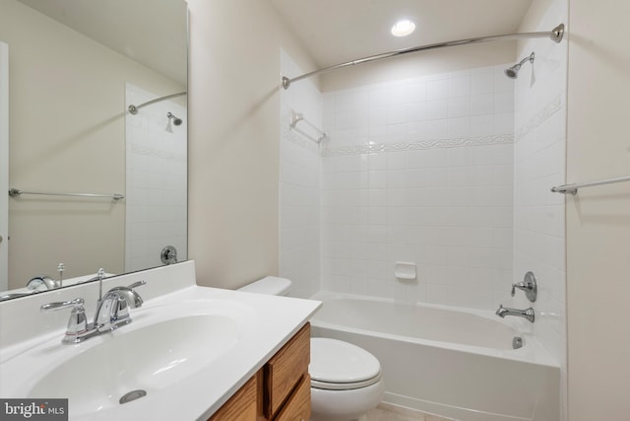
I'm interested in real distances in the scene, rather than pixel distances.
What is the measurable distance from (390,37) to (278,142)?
122 centimetres

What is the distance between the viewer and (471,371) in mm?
1424

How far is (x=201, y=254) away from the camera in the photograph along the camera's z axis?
3.75ft

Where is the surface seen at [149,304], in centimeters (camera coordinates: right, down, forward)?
(-56, 31, 87)

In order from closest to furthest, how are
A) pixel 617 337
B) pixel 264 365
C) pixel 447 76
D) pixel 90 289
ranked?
1. pixel 264 365
2. pixel 90 289
3. pixel 617 337
4. pixel 447 76

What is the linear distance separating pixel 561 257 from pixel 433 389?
0.99 m

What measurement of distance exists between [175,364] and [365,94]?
234 cm

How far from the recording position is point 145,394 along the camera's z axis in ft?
2.02

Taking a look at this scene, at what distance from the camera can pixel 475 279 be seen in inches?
80.1

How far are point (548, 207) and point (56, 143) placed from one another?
212cm

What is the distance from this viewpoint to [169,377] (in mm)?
670

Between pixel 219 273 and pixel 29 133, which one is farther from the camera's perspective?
pixel 219 273

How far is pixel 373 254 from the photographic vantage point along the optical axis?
2.33 metres

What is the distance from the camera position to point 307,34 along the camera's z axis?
1950 millimetres

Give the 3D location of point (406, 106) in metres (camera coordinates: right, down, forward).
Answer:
(0.78, -0.88, 2.20)

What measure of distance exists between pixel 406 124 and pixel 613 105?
1356 mm

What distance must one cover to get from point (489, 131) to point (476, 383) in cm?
172

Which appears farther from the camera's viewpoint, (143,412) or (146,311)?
(146,311)

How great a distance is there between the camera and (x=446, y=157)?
210cm

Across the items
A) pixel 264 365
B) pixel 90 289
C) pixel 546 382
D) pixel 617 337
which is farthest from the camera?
pixel 546 382

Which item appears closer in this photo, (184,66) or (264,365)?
(264,365)

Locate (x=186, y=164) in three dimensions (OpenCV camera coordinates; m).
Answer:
(-0.54, -0.19, 1.09)

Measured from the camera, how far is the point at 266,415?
626mm
